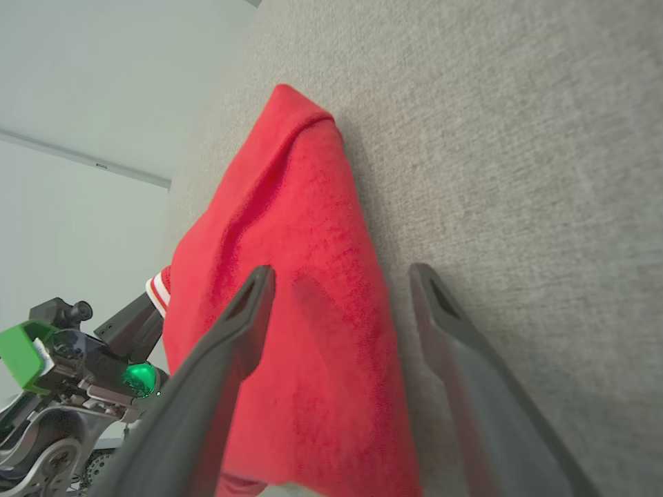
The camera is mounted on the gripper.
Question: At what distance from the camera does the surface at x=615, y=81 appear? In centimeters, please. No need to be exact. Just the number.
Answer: 7

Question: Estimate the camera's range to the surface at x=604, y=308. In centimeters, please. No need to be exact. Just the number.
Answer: 7

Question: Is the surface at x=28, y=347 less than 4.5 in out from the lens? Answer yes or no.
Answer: No.

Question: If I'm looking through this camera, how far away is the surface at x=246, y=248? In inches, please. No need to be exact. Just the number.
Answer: 6

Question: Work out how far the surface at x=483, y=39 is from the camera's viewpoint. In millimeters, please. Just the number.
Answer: 100

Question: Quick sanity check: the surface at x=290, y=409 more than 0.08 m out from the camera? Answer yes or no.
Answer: Yes.

